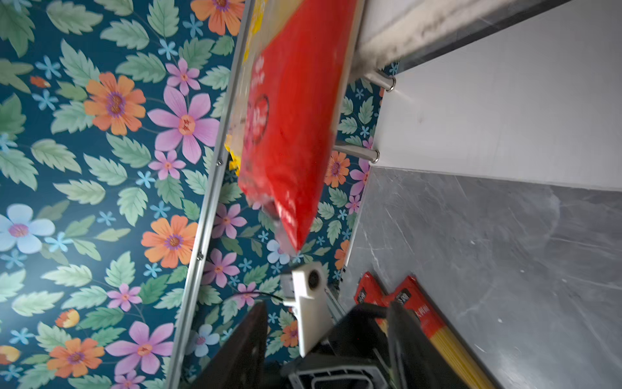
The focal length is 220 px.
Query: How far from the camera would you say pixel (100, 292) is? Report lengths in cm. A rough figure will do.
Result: 46 centimeters
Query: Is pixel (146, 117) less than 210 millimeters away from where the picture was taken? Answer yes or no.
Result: no
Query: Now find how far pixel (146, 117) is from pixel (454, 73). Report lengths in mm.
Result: 583 millimeters
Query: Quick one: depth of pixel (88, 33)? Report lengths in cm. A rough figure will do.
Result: 38 centimeters
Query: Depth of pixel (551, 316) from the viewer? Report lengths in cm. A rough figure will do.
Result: 27 centimeters
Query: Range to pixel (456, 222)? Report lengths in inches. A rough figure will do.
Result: 15 inches
